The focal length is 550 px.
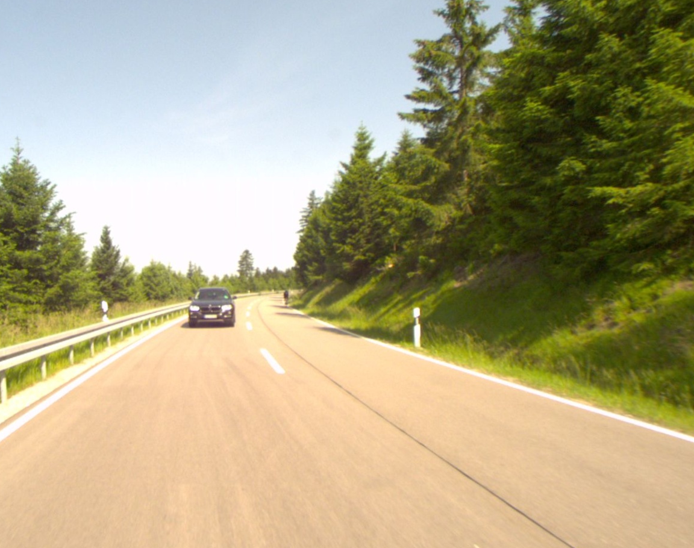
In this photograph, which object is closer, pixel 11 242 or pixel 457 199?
pixel 11 242

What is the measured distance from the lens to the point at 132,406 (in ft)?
24.5

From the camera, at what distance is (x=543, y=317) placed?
15.2 m

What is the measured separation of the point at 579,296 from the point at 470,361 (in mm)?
2991

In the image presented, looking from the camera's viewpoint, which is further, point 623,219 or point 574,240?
point 574,240

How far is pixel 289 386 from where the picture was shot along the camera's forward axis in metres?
9.33

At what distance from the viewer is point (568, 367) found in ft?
41.3

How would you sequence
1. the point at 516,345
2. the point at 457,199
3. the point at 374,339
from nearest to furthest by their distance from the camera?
the point at 516,345, the point at 374,339, the point at 457,199

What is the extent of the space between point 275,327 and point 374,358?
987 centimetres

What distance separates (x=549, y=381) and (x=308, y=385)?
4369 millimetres

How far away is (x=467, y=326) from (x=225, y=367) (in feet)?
29.4

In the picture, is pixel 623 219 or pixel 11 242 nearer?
pixel 623 219

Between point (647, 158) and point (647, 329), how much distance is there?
3.61 metres

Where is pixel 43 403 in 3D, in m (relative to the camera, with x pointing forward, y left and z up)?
(7.38, 4.59, -1.98)

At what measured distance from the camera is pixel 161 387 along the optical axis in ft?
29.4

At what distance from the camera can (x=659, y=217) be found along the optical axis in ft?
42.7

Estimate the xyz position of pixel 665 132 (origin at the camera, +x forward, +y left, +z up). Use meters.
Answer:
(13.37, -5.94, 2.78)

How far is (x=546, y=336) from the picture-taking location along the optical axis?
14.1 m

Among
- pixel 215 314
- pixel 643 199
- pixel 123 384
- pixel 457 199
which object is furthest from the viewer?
pixel 457 199

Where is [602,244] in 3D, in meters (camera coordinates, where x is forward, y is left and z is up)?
(14.14, -5.20, 0.60)

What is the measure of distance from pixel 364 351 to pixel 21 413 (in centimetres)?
949

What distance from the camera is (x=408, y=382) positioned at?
10243mm

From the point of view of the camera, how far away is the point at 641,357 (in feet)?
36.7
